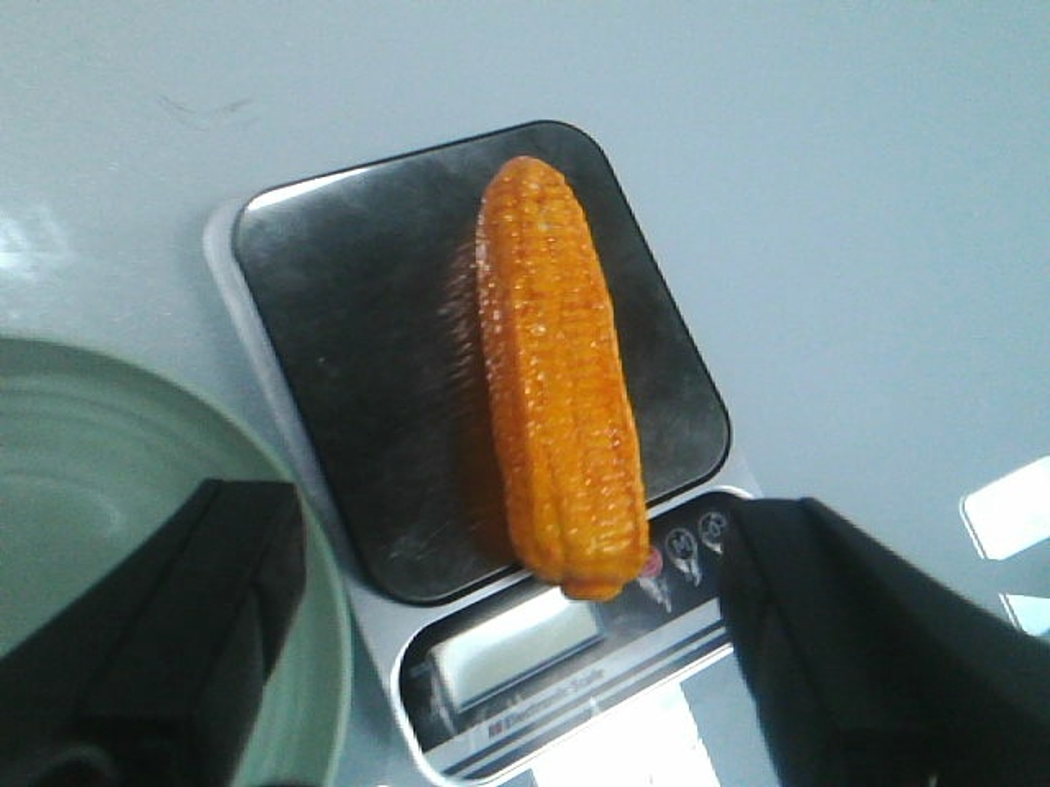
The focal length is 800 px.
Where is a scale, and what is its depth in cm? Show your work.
Pixel: (345, 274)
Opposite edges: (395, 158), (617, 703)
Size in the image = sqrt((617 - 395)^2 + (703 - 158)^2) = 588 px
True size: about 19.2 cm
Distance = focal length * true size / size in the image = 800 * 19.2 / 588 = 26.1 cm
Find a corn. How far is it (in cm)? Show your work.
Pixel: (563, 422)
Opposite edges: (520, 157), (591, 599)
Size in the image = sqrt((591 - 520)^2 + (599 - 157)^2) = 448 px
True size: about 13.4 cm
Distance = focal length * true size / size in the image = 800 * 13.4 / 448 = 23.9 cm
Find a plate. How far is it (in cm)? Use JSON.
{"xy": [107, 443], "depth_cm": 24.9}
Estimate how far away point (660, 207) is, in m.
0.345
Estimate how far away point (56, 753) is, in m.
0.065
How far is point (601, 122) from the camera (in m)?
0.348
